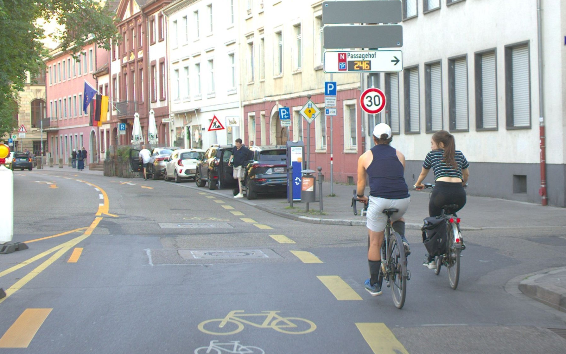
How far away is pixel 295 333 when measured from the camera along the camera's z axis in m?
9.01

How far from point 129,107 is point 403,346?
235ft

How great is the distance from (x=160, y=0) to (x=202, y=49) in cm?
1301

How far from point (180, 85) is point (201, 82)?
16.7ft

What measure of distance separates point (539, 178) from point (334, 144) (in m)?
17.9

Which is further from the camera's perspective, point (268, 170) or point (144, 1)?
point (144, 1)

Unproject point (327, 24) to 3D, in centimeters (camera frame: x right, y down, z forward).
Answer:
(174, -594, 4270)

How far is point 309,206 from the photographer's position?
91.7 feet

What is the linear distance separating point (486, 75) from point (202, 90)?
122 feet

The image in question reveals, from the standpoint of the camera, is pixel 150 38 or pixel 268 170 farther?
pixel 150 38

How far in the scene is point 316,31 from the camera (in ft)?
144

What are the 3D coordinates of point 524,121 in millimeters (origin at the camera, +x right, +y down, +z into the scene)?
(5848, -1347, 26366)

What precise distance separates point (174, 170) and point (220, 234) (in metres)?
32.0

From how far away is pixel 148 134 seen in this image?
65837mm

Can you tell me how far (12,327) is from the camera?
30.8 feet

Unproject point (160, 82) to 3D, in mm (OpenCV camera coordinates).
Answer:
(-8382, -6408, 74102)

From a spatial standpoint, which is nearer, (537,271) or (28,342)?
(28,342)

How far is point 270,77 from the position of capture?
168ft

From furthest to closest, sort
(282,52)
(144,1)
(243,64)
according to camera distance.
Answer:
(144,1)
(243,64)
(282,52)

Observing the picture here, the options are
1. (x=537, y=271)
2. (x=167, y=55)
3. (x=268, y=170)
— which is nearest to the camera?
(x=537, y=271)

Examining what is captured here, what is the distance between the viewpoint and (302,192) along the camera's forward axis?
2996cm

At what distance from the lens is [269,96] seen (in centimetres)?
5172

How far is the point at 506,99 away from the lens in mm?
27048
